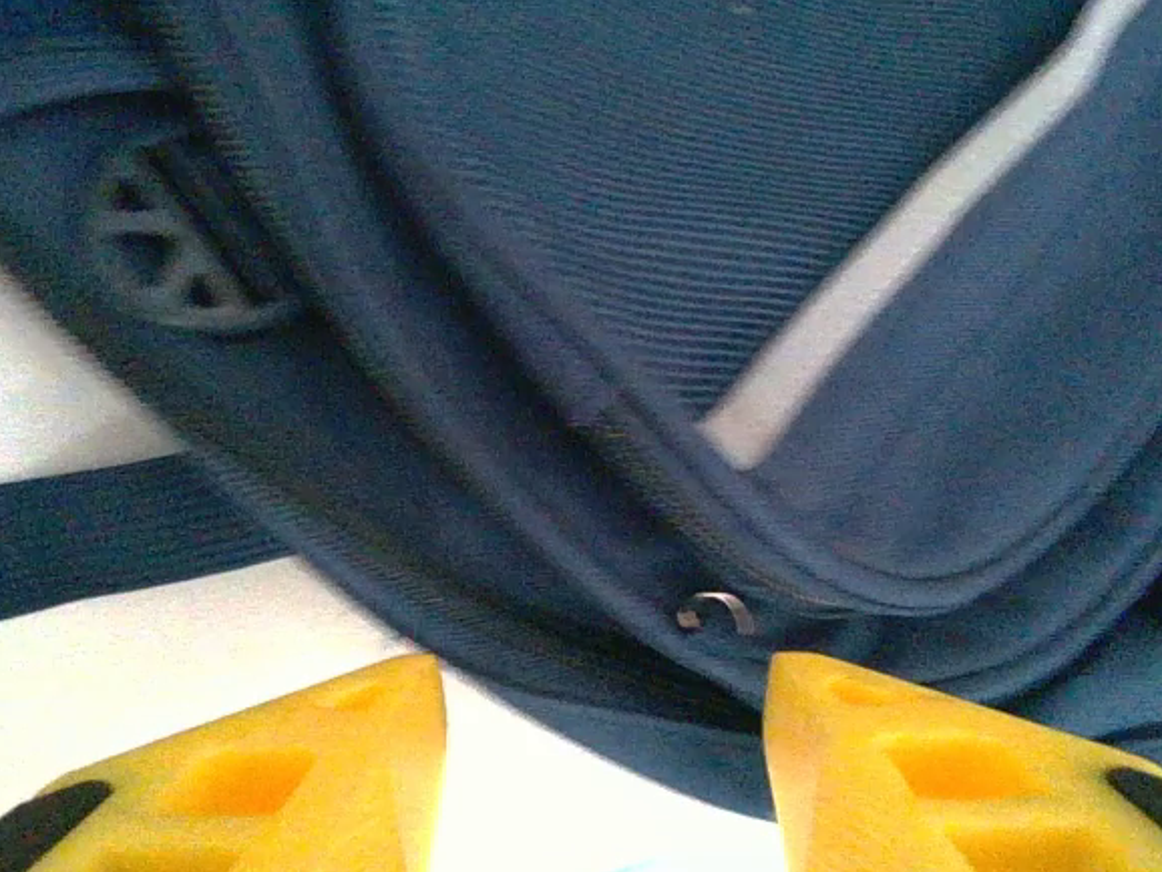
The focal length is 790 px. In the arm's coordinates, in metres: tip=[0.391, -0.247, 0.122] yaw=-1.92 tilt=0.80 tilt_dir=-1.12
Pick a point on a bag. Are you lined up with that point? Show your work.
Bag: pixel (843, 292)
Spot straight below the gripper: (461, 640)
Error right in the picture: about 0.065 m
Error up in the picture: about 0.059 m
Picture right, in the arm's axes = (cos(yaw), sin(yaw)) = (cos(-1.92), sin(-1.92)) = (-0.342, -0.940)
Picture up, in the arm's axes = (-sin(yaw), cos(yaw)) = (0.940, -0.342)
Move = error right * picture right + error up * picture up = 0.065 * (-0.342, -0.940) + 0.059 * (0.940, -0.342) = (0.033, -0.081) m
New position = tip + move = (0.391, -0.247) + (0.033, -0.081) = (0.424, -0.328) m
Length of the move = sqrt(0.033^2 + (-0.081)^2) = 0.087 m
Lined up (within 0.02 m)? 0.087 >= 0.02, so no
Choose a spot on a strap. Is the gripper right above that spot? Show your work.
Strap: pixel (39, 543)
Spot straight below the gripper: (461, 640)
Error right in the picture: about -0.058 m
Error up in the picture: about 0.015 m
Picture right, in the arm's axes = (cos(yaw), sin(yaw)) = (cos(-1.92), sin(-1.92)) = (-0.342, -0.940)
Picture up, in the arm's axes = (-sin(yaw), cos(yaw)) = (0.940, -0.342)
Move = error right * picture right + error up * picture up = -0.058 * (-0.342, -0.940) + 0.015 * (0.940, -0.342) = (0.034, 0.049) m
New position = tip + move = (0.391, -0.247) + (0.034, 0.049) = (0.425, -0.198) m
Length of the move = sqrt(0.034^2 + 0.049^2) = 0.060 m
Lined up (within 0.02 m)? 0.060 >= 0.02, so no
